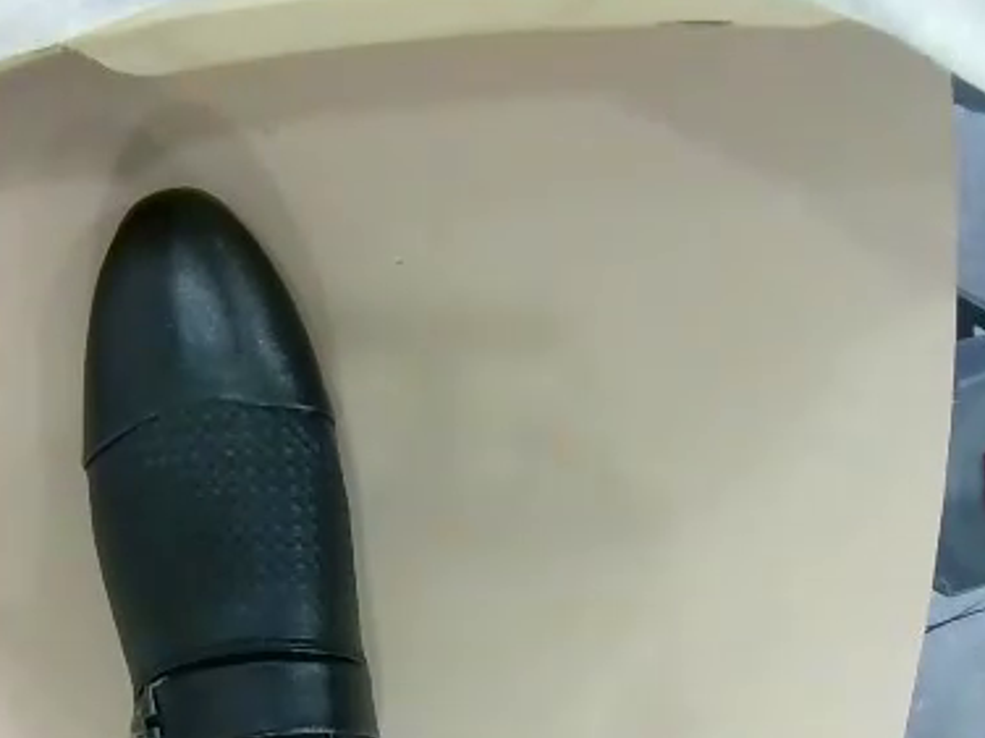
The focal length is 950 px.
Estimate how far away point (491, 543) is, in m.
0.347
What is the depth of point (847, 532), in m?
0.357
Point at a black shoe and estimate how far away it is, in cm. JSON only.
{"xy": [208, 414], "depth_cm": 27.5}
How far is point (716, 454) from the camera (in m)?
0.341
